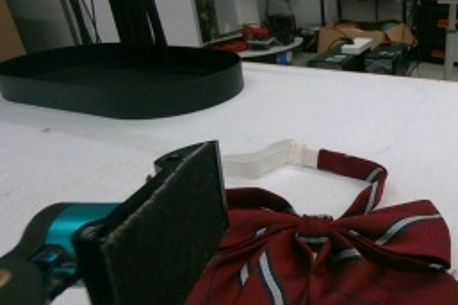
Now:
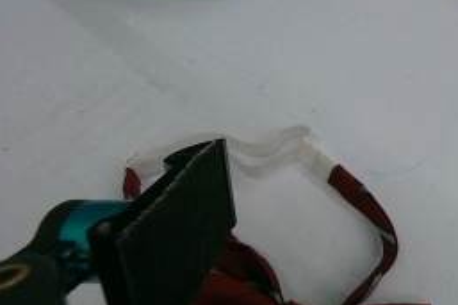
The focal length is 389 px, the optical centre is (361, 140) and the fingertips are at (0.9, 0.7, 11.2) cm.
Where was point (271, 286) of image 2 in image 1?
[286, 207]
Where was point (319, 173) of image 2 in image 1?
[309, 162]
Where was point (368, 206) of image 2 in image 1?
[356, 164]
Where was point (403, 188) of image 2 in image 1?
[382, 159]
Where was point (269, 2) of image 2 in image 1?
[243, 106]
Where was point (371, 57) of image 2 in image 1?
[329, 112]
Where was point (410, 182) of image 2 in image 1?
[386, 156]
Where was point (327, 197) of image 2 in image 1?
[320, 176]
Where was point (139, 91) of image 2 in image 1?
[149, 158]
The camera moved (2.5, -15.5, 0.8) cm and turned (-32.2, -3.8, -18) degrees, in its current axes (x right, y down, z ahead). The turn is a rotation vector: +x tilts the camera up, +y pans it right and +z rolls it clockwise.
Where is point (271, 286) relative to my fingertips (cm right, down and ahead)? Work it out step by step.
Match in image 1: (286, 207)
Lens distortion: small
Without the rotation = (286, 207) rotated by (32.2, 3.8, 18) degrees = (326, -42)
Disparity in y = -42 - 286 = -328 px
Pixels from centre = -42 - 140 = -182 px
Depth = (focal length * move down - pixels from centre * move ahead) / disparity = (389 * (-15.5) - (-182) * 0.8) / (-328) = (-6029.5 - (-145.6)) / (-328) = -5883.9 / (-328) = 17.9 cm
Right of the camera = (x - centre x) * depth / focal length = (271 - 361) * 17.9 / 389 = -4.1 cm
Down from the camera = (y - centre y) * depth / focal length = (286 - 140) * 17.9 / 389 = 6.7 cm
Offset = (right, down, depth) - fingertips = (-4.1, 6.7, 17.9) - (0.9, 0.7, 11.2) = (-5.0, 6.0, 6.7) cm
Between the fingers? no
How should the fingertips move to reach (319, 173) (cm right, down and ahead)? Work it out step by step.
Match in image 1: (309, 162)
Lens distortion: small
Without the rotation = (309, 162) rotated by (32.2, 3.8, 18) degrees = (363, -87)
Disparity in y = -87 - 173 = -260 px
Pixels from centre = -87 - 140 = -227 px
Depth = (focal length * move down - pixels from centre * move ahead) / disparity = (389 * (-15.5) - (-227) * 0.8) / (-260) = (-6029.5 - (-181.6)) / (-260) = -5847.9 / (-260) = 22.5 cm
Right of the camera = (x - centre x) * depth / focal length = (319 - 361) * 22.5 / 389 = -2.4 cm
Down from the camera = (y - centre y) * depth / focal length = (173 - 140) * 22.5 / 389 = 1.9 cm
Offset = (right, down, depth) - fingertips = (-2.4, 1.9, 22.5) - (0.9, 0.7, 11.2) = (-3.3, 1.2, 11.3) cm
Between the fingers? no
